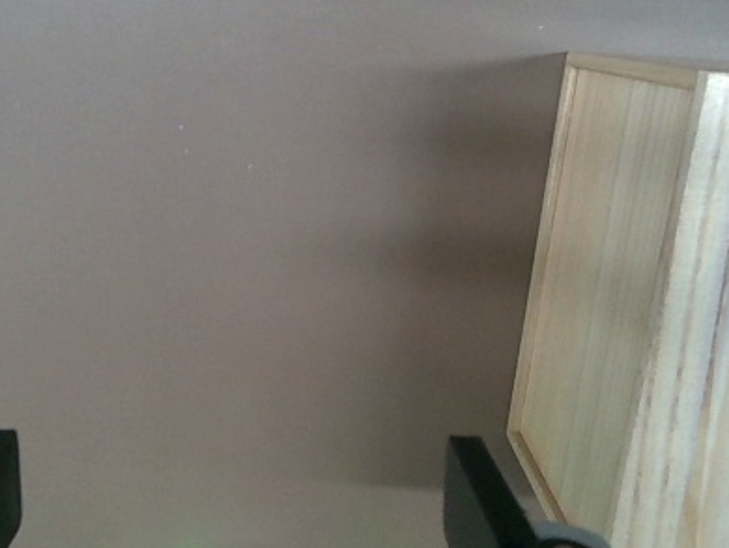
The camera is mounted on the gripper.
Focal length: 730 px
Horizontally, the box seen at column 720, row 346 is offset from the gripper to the right.
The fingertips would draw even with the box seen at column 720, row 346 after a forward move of two hundred forty-six millimetres.
